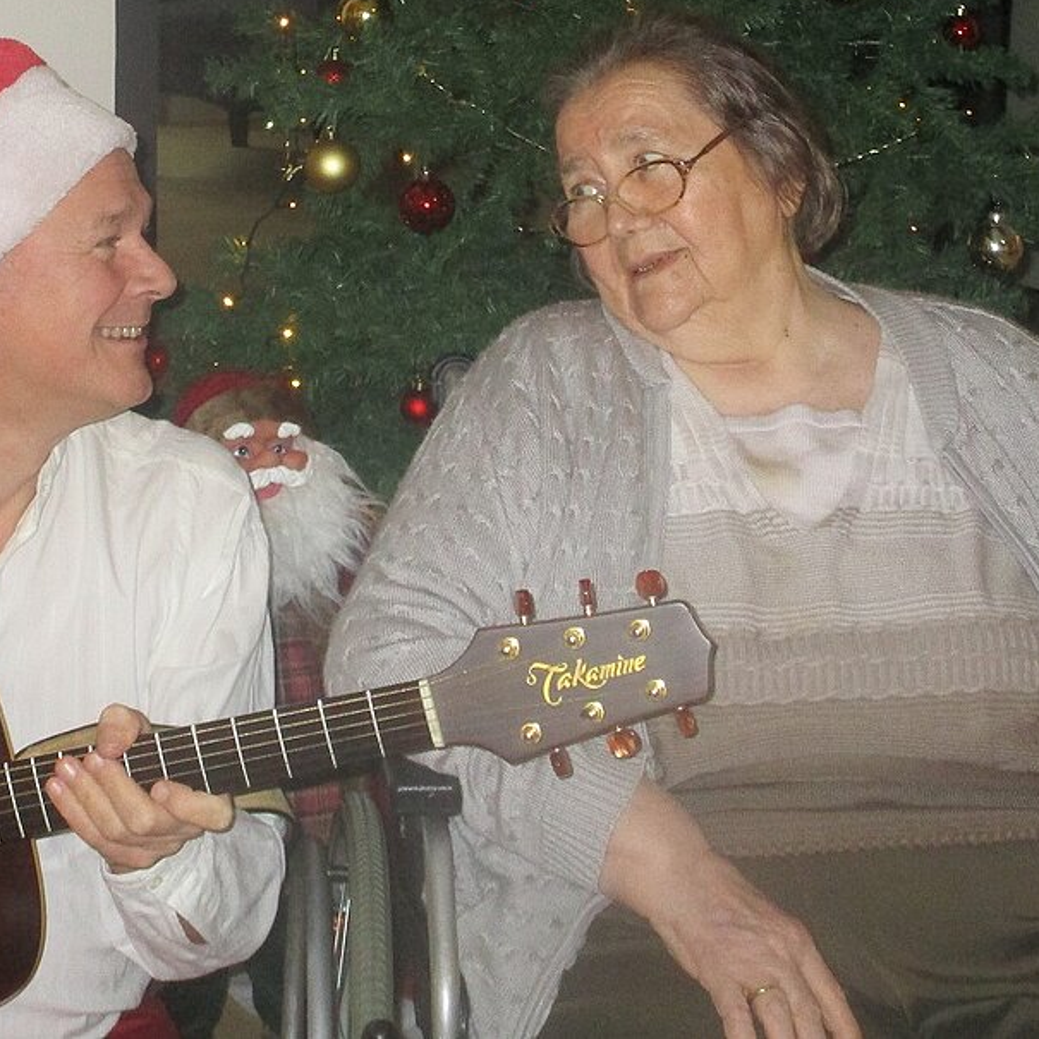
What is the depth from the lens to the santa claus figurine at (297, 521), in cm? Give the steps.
Edge pixels: (206, 375), (329, 627)
Real span across the line of sight ≈ 27.2 cm
Apparent span = sqrt((329 - 206)^2 + (627 - 375)^2) = 280 px
Focal length ≈ 2170 px
Distance from the camera = focal length * real span / apparent span = 2170 * 27.2 / 280 = 210.8 cm
